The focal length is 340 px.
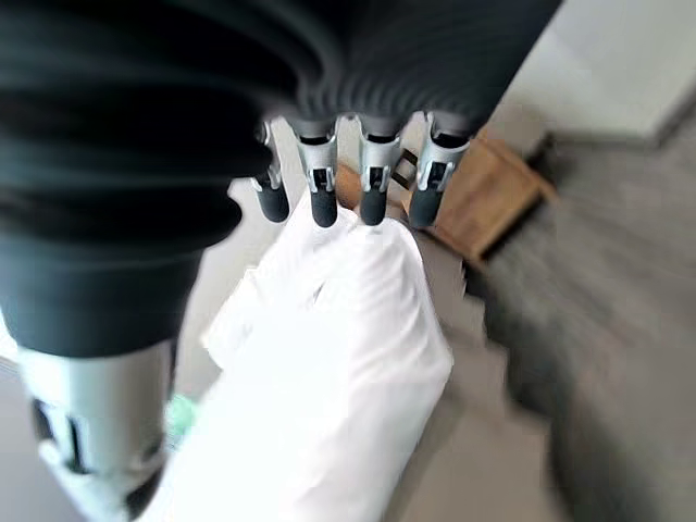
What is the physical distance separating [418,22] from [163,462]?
151 millimetres

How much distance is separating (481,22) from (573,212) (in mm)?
1513

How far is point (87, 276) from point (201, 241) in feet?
0.07

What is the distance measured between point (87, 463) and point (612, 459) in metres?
0.94

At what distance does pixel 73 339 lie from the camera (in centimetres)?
7.4

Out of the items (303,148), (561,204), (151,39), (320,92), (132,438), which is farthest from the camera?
(561,204)

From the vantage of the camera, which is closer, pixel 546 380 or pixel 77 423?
pixel 77 423

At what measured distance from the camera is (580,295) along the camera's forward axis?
1.01 m

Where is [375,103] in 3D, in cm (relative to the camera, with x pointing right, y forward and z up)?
(1.0, 7.6, 3.9)

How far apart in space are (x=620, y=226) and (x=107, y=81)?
136.2cm

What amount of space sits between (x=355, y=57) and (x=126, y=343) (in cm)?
7.8

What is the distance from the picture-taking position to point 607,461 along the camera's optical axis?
70.2cm

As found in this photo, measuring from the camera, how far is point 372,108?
7.7 cm

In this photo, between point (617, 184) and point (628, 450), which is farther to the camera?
point (617, 184)

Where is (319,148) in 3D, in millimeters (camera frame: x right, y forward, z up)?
(-5, 137, 52)

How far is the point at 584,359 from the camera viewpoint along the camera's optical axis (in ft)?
2.88

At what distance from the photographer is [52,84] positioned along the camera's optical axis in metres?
0.05

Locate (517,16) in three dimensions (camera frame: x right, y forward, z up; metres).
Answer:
(0.034, 0.063, 0.048)

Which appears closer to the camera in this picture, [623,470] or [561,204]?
[623,470]

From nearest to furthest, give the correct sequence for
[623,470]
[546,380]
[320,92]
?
[320,92] → [623,470] → [546,380]

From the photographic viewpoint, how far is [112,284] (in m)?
0.07

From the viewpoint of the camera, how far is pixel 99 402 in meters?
0.09

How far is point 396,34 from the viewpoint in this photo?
0.06m
